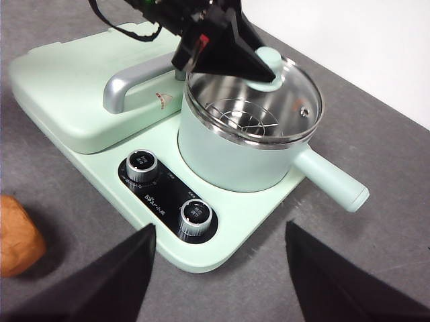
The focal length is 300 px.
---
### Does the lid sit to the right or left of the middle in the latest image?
right

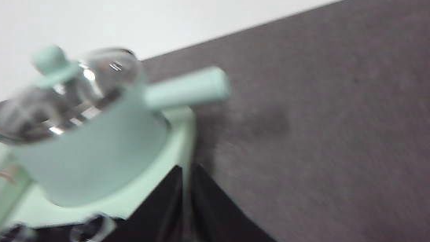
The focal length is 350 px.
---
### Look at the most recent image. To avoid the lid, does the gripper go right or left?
right

